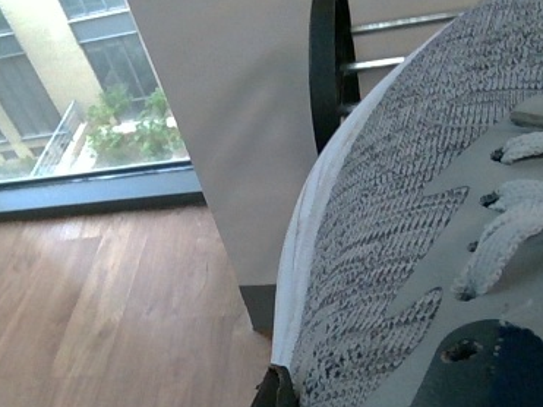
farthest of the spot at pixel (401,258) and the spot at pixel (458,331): spot at pixel (401,258)
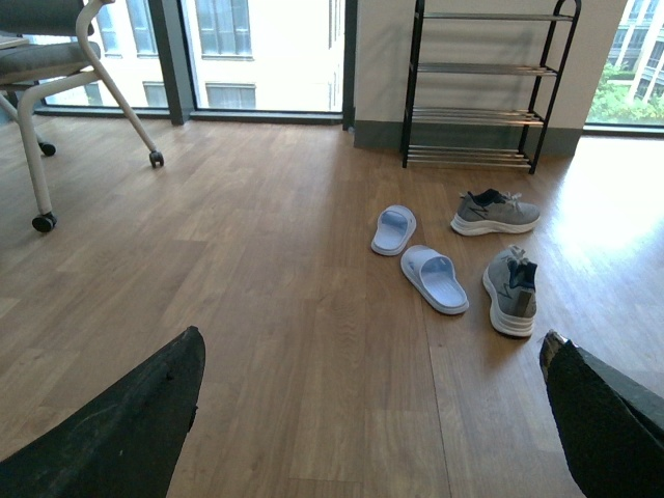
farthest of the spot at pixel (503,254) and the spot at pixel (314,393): spot at pixel (503,254)
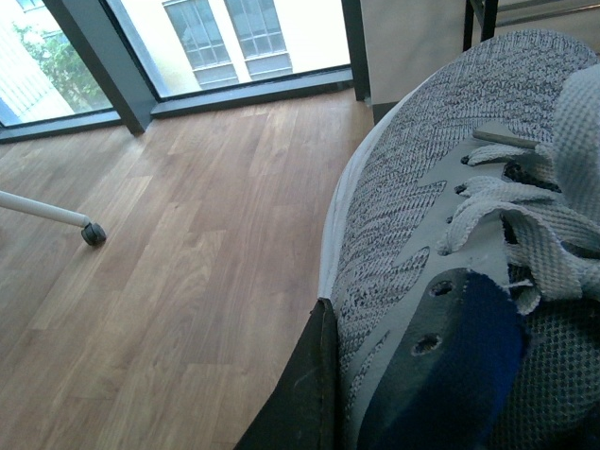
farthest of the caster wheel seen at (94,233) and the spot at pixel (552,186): caster wheel seen at (94,233)
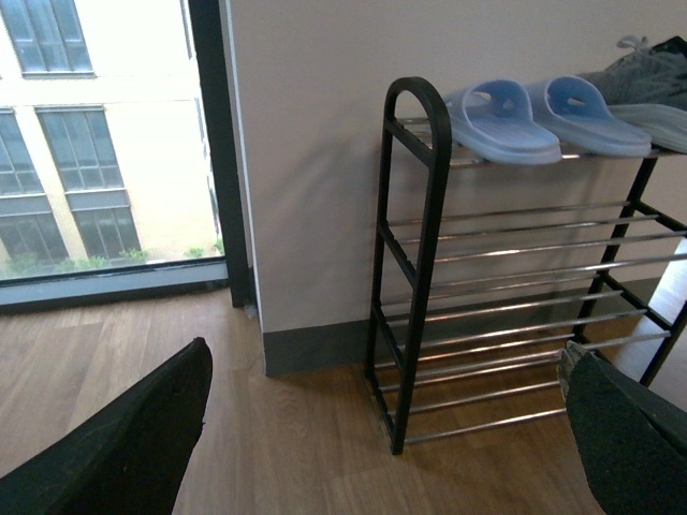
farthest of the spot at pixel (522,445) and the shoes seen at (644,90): spot at pixel (522,445)
